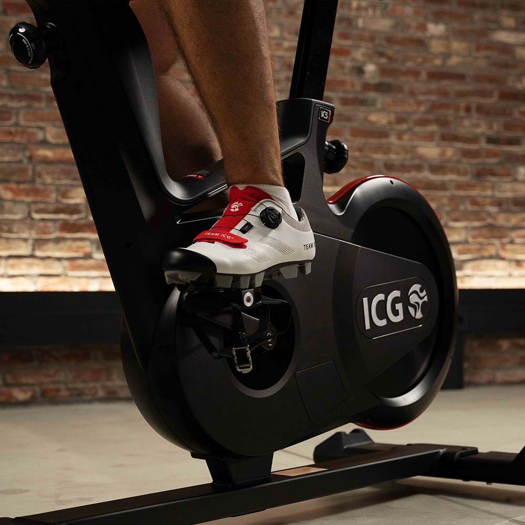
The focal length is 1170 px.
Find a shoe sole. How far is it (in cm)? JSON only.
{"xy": [241, 279], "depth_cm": 195.7}
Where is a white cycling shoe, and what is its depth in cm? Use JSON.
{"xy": [245, 245], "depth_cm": 195.7}
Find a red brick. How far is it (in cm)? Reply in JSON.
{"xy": [34, 376], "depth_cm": 439.3}
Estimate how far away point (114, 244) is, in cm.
204.4
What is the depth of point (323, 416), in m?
2.296
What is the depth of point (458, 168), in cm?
515.6
